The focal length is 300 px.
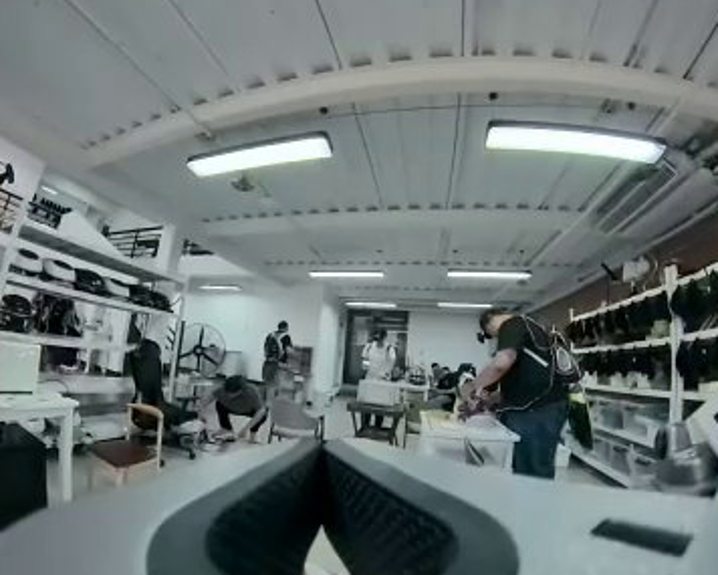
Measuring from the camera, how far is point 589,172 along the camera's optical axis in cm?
244.2

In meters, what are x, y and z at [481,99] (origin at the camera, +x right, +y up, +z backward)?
(0.852, 1.269, -1.849)

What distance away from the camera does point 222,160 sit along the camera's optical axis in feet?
6.587

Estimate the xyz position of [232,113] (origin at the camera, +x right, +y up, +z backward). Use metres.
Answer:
(-0.817, 1.179, -1.771)

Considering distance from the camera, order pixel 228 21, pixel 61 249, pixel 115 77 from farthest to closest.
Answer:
pixel 61 249 > pixel 115 77 > pixel 228 21

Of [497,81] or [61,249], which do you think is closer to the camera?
[497,81]

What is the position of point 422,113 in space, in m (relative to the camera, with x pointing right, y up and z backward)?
(0.479, 1.250, -2.036)

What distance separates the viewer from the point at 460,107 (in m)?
1.947

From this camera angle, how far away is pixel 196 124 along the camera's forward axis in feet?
6.029

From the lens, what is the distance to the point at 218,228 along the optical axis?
3942 mm

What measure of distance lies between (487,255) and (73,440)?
565.6 cm

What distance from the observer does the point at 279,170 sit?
109.25 inches

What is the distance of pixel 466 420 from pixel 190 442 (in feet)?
9.168

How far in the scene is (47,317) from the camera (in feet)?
7.892

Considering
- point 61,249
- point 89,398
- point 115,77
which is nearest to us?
point 115,77

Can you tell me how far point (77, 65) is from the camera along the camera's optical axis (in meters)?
1.266

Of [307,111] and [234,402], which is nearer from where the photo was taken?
[307,111]

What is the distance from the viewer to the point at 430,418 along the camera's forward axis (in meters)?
2.170

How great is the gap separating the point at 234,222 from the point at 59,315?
254.8 cm

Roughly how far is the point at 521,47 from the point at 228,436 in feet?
14.464

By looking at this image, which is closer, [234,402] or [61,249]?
[61,249]

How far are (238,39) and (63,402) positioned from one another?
2287 mm

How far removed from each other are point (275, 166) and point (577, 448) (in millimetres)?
4888
